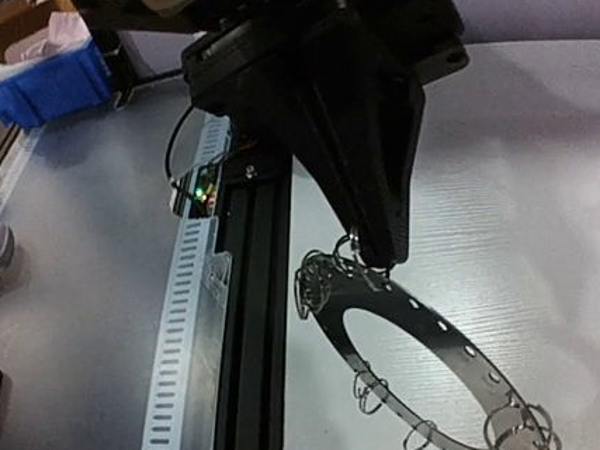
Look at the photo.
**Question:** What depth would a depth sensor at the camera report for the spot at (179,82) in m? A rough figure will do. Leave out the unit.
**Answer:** 0.76

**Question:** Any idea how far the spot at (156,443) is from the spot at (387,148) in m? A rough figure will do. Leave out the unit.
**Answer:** 0.33

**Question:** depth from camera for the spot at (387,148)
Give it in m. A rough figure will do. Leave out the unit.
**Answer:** 0.18

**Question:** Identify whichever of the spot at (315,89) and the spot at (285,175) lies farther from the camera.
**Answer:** spot at (285,175)

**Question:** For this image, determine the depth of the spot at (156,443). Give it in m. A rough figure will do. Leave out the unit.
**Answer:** 0.37

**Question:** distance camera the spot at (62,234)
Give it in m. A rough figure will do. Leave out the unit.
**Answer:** 0.58

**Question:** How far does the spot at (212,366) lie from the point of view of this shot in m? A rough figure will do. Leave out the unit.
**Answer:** 0.41

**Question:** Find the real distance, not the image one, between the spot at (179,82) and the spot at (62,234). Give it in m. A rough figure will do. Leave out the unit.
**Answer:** 0.32

